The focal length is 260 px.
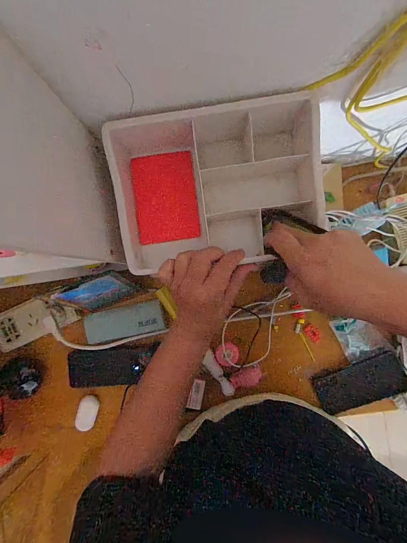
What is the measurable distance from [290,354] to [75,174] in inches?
19.27

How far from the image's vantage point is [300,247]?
0.26 metres

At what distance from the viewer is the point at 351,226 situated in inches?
18.18

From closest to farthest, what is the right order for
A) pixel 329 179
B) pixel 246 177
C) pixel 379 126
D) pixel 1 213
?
1. pixel 1 213
2. pixel 246 177
3. pixel 379 126
4. pixel 329 179

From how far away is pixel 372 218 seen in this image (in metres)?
0.44

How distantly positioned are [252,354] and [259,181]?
0.34 metres

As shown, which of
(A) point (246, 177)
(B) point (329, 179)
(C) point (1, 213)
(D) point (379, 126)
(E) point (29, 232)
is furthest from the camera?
(B) point (329, 179)

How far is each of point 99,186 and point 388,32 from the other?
0.32 metres

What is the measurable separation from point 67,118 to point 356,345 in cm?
58.0

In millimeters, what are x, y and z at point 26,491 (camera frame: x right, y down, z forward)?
(-428, 532, 629)

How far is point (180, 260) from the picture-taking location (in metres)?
0.29

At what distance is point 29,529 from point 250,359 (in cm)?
67.8

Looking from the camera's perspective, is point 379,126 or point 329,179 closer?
point 379,126

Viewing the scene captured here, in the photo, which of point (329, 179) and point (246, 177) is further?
point (329, 179)

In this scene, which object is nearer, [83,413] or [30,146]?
[30,146]

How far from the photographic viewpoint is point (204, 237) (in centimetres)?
33.3

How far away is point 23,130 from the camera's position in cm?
22.8

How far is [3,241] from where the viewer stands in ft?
0.81

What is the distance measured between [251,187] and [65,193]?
222 millimetres

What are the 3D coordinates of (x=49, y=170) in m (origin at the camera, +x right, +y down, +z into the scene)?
(-0.158, -0.104, 0.267)

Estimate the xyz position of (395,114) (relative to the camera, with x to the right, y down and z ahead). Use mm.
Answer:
(276, -226, 373)

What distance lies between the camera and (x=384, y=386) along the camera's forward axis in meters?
0.51

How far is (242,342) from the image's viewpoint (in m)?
0.52
